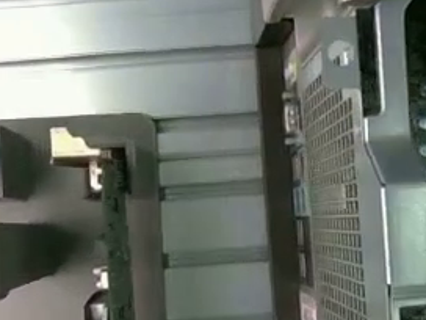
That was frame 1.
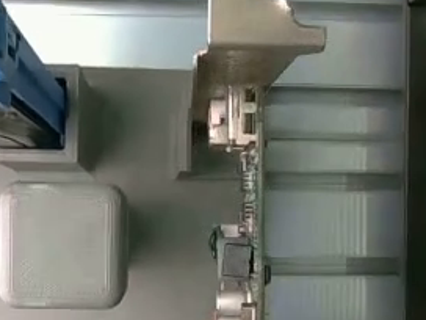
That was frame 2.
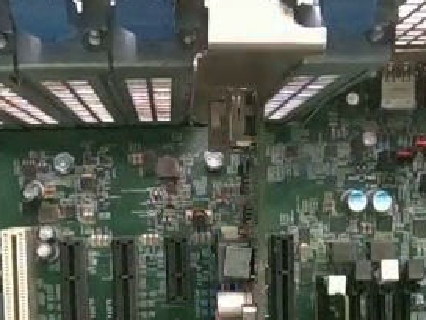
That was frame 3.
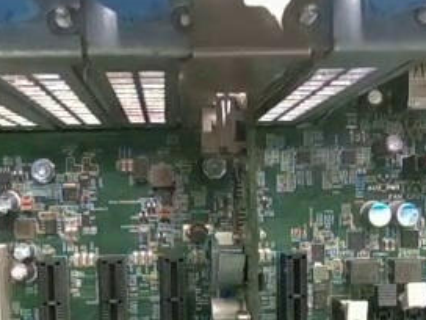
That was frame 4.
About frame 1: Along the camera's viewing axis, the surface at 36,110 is 14.4 inches out.
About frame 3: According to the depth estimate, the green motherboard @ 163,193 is 9.6 inches from the camera.
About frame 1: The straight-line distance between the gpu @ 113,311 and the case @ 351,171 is 4.9 inches.
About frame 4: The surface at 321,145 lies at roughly 8.6 inches from the camera.
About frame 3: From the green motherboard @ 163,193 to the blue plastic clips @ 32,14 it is 5.0 inches.
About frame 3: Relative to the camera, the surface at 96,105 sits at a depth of 7.5 inches.
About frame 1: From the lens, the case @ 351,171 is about 9.2 inches away.
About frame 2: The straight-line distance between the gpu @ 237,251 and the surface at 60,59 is 6.8 inches.
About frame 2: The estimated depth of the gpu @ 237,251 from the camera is 5.9 inches.
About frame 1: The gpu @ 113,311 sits 10.8 inches from the camera.
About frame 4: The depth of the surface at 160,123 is 7.8 inches.
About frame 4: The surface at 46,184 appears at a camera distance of 8.2 inches.
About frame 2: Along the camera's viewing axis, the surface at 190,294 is 10.8 inches out.
